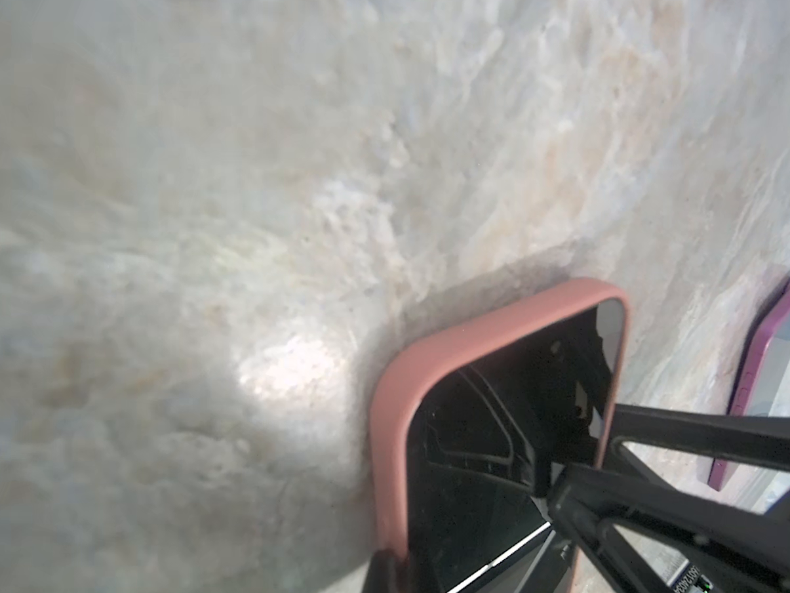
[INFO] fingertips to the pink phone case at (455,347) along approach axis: 0.5 inches.
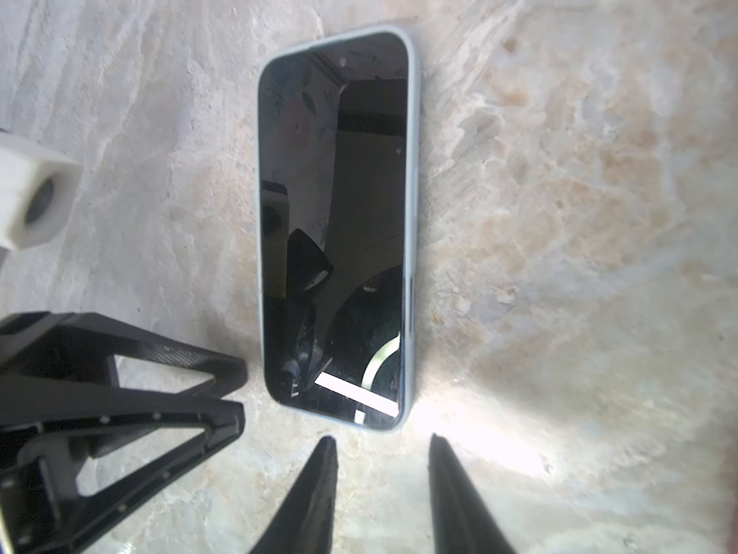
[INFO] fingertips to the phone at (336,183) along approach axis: 3.0 inches.
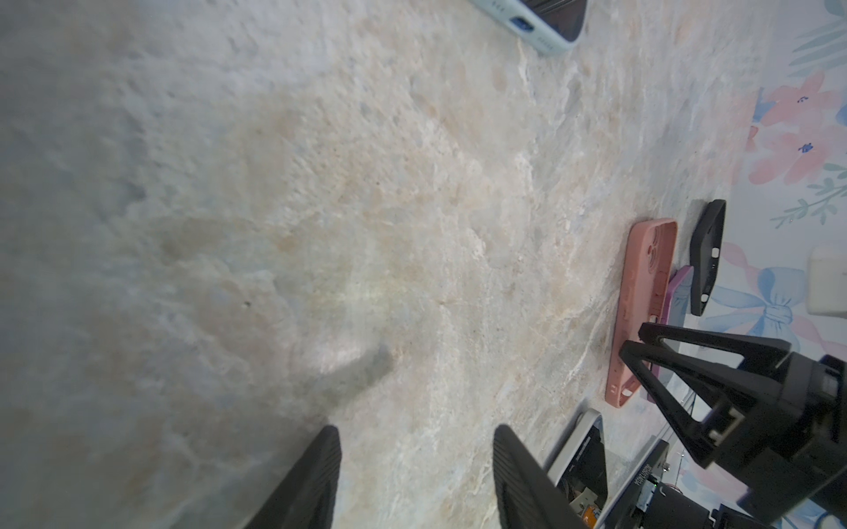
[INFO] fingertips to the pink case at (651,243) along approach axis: 6.6 inches.
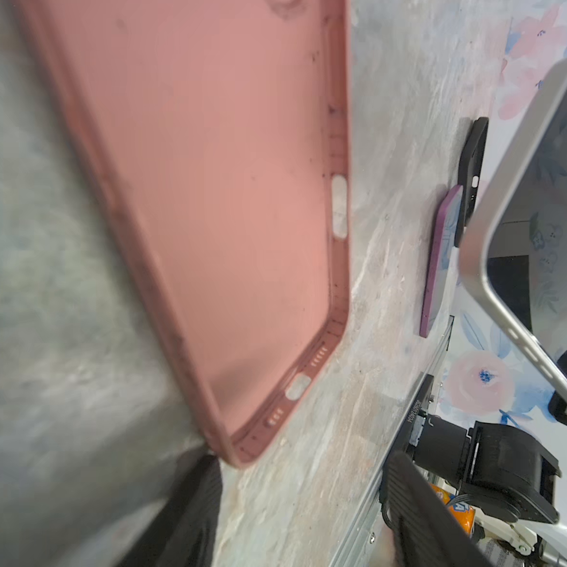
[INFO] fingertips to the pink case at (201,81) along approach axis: 0.5 inches.
